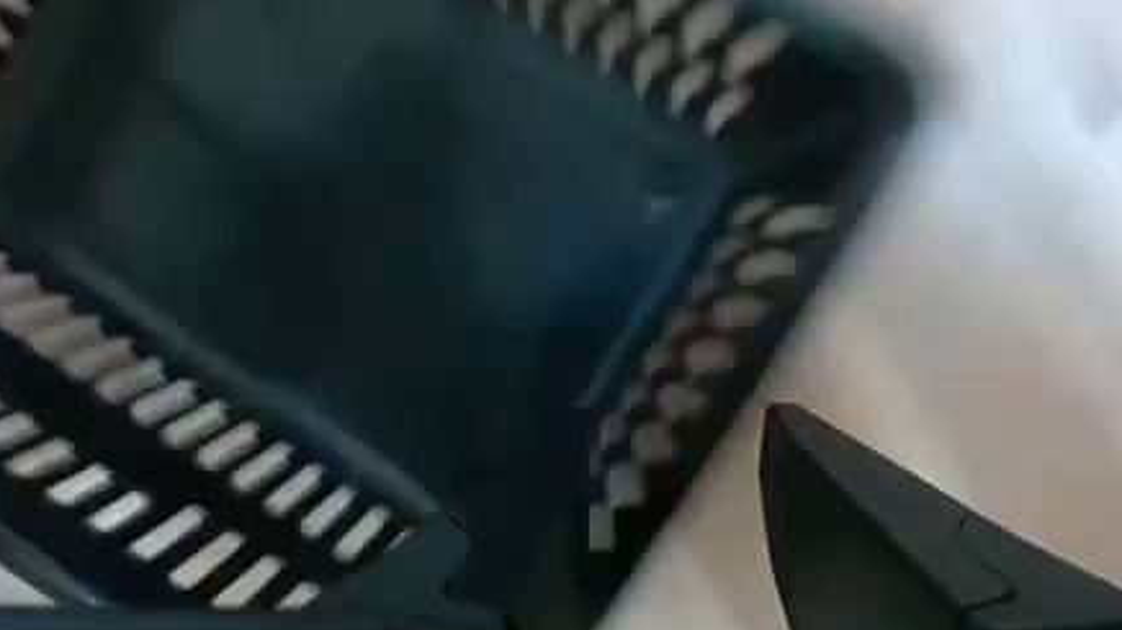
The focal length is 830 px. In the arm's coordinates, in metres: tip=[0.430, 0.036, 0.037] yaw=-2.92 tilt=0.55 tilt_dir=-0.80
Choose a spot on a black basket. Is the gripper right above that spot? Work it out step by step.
Black basket: pixel (322, 307)
Spot straight below the gripper: (730, 425)
Error right in the picture ~ -0.081 m
Error up in the picture ~ 0.023 m
Picture right, in the arm's axes = (cos(yaw), sin(yaw)) = (cos(-2.92), sin(-2.92)) = (-0.976, -0.220)
Picture up, in the arm's axes = (-sin(yaw), cos(yaw)) = (0.220, -0.976)
Move = error right * picture right + error up * picture up = -0.081 * (-0.976, -0.220) + 0.023 * (0.220, -0.976) = (0.084, -0.005) m
New position = tip + move = (0.430, 0.036) + (0.084, -0.005) = (0.514, 0.031) m
Length of the move = sqrt(0.084**2 + (-0.005)**2) = 0.084 m
Lined up (within 0.02 m)? 0.084 >= 0.02, so no
